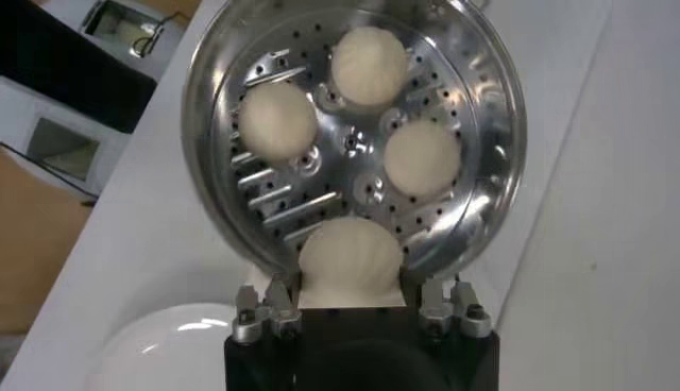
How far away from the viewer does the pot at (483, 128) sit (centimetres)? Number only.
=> 34.4
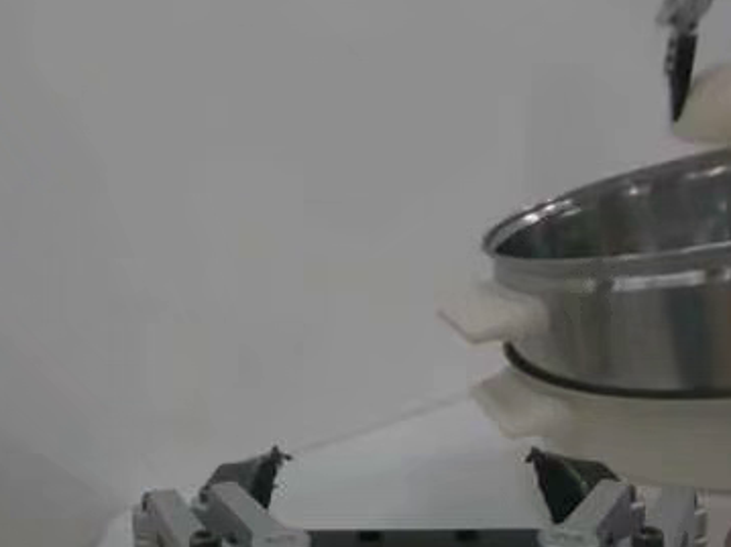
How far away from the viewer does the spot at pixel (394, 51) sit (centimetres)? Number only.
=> 67.6
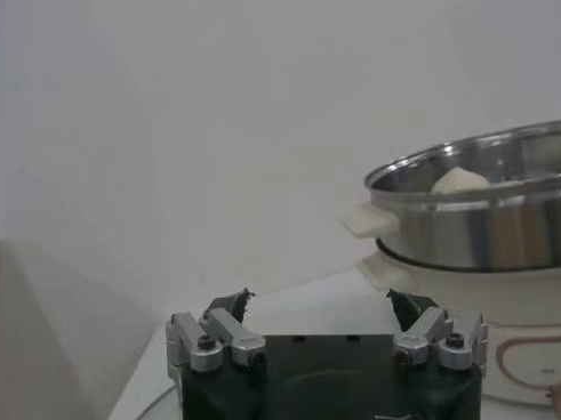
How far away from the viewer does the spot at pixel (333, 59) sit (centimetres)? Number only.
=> 66.2
